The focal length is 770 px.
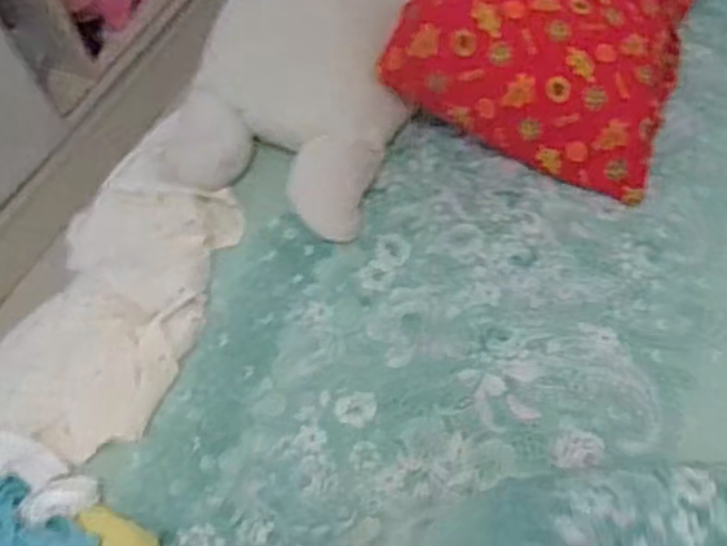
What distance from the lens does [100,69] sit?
79.00 inches

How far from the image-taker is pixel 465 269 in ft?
3.465

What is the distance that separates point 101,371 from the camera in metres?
1.008

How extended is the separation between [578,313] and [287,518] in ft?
1.457

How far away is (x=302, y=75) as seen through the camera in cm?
118.3

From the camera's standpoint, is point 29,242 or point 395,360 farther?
point 29,242

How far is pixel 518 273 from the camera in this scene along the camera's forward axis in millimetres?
1040

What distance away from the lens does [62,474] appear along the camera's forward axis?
0.929m

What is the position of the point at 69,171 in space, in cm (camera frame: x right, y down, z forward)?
(-65.2, -22.1, 192.8)

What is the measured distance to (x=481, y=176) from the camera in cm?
114.6

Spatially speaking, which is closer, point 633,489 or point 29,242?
point 633,489

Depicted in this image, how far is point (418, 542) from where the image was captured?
73.2cm

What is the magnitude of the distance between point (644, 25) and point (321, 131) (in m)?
0.492

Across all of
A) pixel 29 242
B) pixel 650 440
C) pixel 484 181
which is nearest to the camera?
pixel 650 440

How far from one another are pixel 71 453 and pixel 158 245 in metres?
0.291

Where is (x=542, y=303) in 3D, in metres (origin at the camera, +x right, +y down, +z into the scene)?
(0.238, 0.040, 1.005)

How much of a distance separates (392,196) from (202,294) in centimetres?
29.6

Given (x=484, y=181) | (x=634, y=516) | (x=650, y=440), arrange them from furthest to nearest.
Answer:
(x=484, y=181), (x=650, y=440), (x=634, y=516)

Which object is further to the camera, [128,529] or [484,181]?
[484,181]

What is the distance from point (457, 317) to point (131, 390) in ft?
1.351

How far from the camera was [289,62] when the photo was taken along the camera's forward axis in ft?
3.894

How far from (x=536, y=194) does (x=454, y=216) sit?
0.405 ft

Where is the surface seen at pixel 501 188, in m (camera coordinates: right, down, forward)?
(0.203, -0.122, 1.130)
